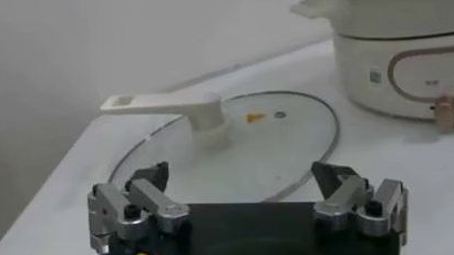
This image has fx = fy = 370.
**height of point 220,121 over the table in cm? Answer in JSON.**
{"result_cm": 3.4}

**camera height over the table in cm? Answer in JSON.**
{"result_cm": 20.2}

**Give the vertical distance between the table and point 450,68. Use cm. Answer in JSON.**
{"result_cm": 6.1}

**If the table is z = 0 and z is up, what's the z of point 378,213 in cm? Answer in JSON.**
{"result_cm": 10.5}

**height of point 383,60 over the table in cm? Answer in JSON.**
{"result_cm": 7.0}

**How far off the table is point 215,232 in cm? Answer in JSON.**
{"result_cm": 11.9}

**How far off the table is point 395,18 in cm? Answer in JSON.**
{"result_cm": 10.9}

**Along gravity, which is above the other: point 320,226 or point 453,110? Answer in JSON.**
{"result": "point 320,226"}

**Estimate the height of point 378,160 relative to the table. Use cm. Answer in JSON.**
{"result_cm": 0.0}

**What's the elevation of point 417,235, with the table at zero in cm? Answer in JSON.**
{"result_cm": 0.0}

